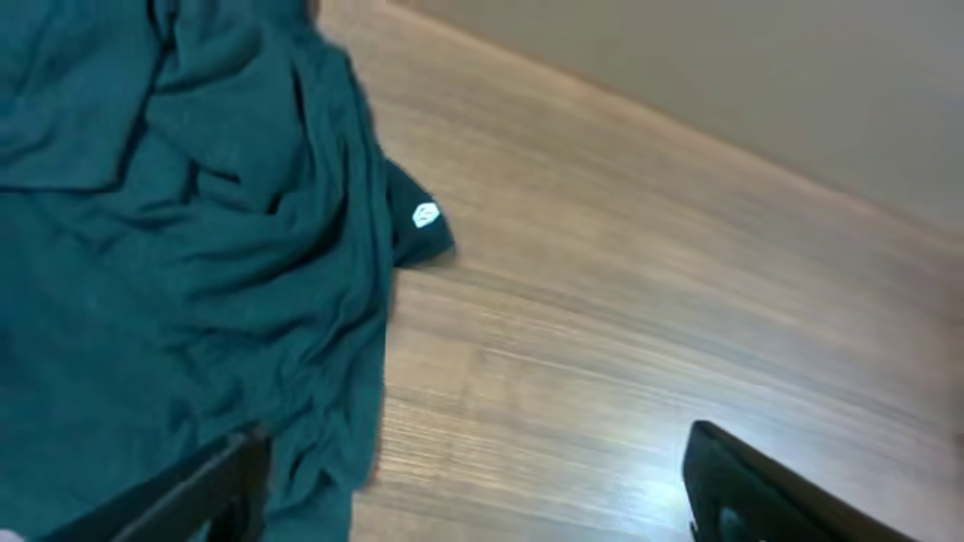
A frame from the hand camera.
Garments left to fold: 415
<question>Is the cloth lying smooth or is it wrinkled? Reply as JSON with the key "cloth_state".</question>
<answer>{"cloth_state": "wrinkled"}</answer>
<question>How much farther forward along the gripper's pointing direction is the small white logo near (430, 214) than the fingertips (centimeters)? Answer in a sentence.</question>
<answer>The small white logo near (430, 214) lies ahead of the gripper tips, along the gripper axis, by 27.5 cm.</answer>
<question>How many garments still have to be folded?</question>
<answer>There are 415 garments left to fold.</answer>
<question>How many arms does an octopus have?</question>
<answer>Eight arms</answer>
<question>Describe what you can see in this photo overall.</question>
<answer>A dark teal piece of fabric lies rumpled on a wood-grain surface, with a small white mark on a dark bit sticking out from its edge. Two black gripper fingers reach in from the bottom of the view. A plain greyish area fills the upper right corner.</answer>
